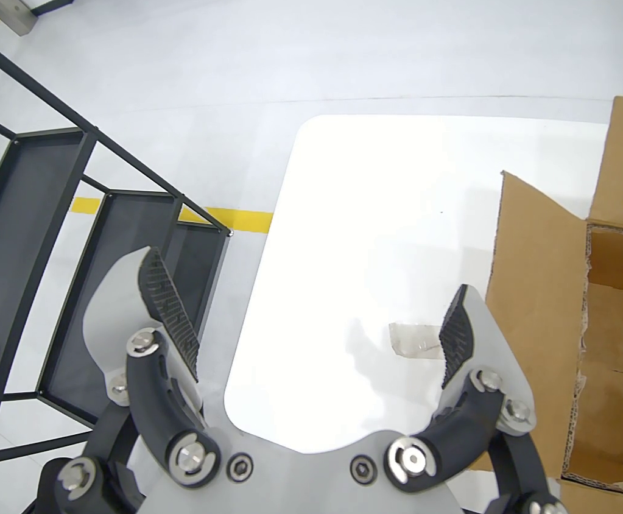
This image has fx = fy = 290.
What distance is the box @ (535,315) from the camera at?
23.3 cm
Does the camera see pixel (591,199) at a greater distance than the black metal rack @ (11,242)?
no
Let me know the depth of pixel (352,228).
50.2 cm
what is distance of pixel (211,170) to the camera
142.8 cm
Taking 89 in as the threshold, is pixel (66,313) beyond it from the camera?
no
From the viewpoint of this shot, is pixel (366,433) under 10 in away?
no
